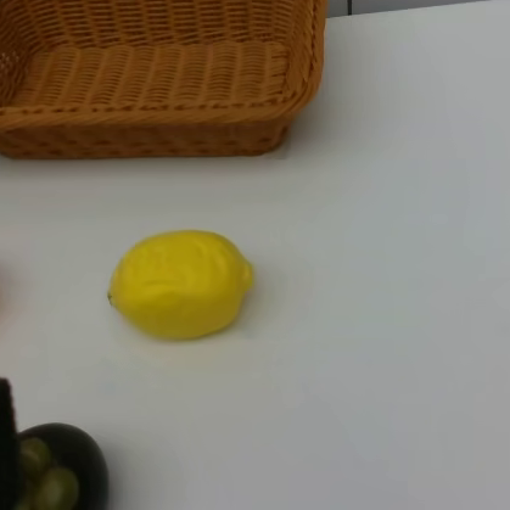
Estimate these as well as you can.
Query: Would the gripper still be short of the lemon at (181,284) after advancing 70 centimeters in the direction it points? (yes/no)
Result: no
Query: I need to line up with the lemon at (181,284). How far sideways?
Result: 4.2 centimeters to the left
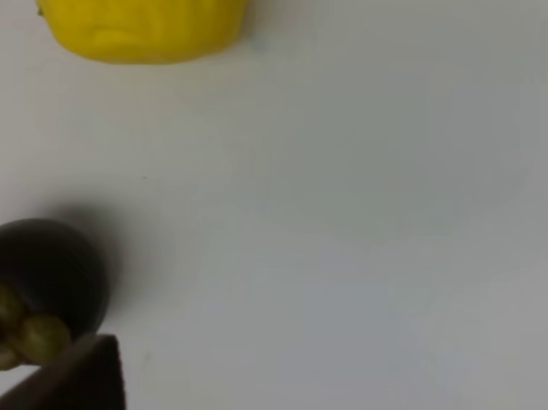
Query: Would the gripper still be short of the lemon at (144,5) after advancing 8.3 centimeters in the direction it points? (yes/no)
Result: yes
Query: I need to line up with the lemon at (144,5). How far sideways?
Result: 7.2 centimeters to the left
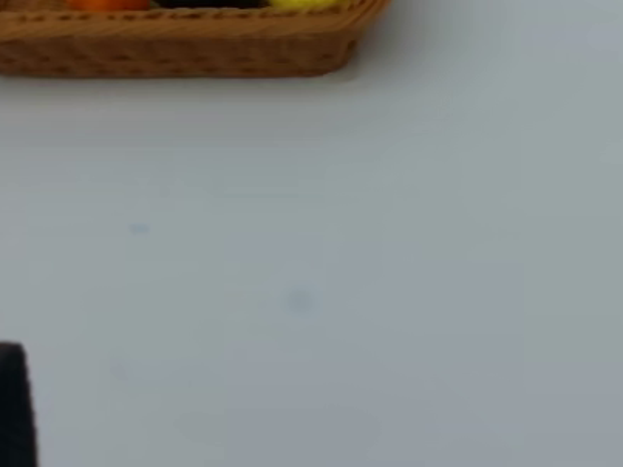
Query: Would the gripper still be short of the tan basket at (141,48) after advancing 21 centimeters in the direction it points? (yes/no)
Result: yes
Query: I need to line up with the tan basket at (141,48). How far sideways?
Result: 10.7 centimeters to the left
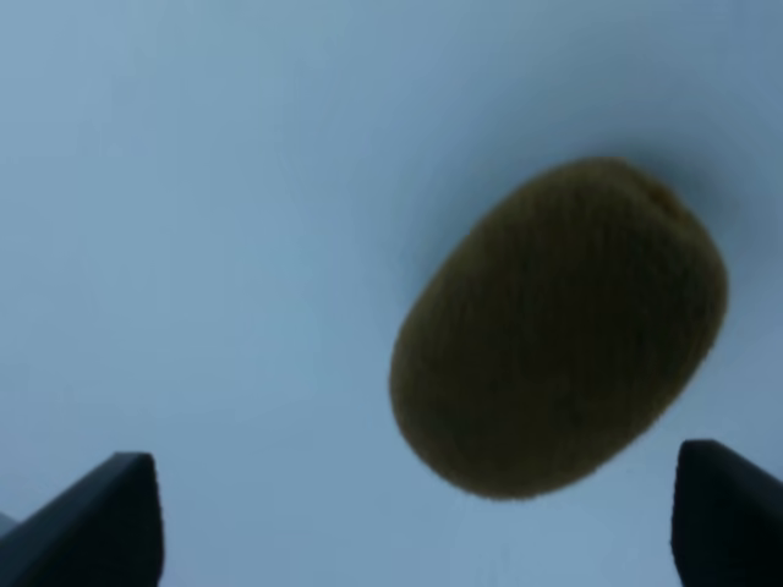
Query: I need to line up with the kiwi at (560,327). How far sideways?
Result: 2.8 centimeters to the right
